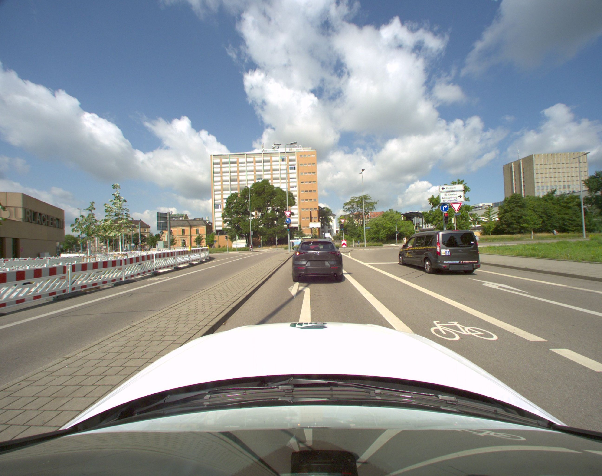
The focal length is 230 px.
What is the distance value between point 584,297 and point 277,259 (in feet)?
43.6

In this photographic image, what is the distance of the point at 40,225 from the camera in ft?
88.1

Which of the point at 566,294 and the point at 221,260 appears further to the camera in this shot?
the point at 221,260

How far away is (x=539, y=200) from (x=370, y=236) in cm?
5533

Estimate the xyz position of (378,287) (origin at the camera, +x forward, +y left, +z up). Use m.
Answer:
(6.91, -2.25, -1.55)

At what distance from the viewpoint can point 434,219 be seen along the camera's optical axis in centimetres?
5776

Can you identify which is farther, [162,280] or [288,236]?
[288,236]

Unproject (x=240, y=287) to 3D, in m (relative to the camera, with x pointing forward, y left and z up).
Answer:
(6.69, 1.93, -1.48)

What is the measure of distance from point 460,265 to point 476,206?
56.6 meters

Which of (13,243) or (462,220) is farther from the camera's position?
(462,220)

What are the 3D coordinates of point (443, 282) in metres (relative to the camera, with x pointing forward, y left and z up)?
(7.40, -4.54, -1.48)

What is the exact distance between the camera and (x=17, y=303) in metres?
6.03

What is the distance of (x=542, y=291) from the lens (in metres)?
6.02

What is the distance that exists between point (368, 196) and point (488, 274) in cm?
7296

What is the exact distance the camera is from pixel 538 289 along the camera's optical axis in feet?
20.4

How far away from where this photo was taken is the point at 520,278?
7.96m

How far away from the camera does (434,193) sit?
55.5ft

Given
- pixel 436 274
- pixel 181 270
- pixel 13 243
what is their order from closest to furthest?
1. pixel 436 274
2. pixel 181 270
3. pixel 13 243

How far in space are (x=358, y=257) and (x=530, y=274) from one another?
32.9 feet

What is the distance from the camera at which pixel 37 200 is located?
26.3 metres

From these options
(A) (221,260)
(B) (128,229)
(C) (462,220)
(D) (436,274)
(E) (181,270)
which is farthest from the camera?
(C) (462,220)

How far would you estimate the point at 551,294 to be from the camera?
5752 millimetres

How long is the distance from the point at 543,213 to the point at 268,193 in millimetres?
73639
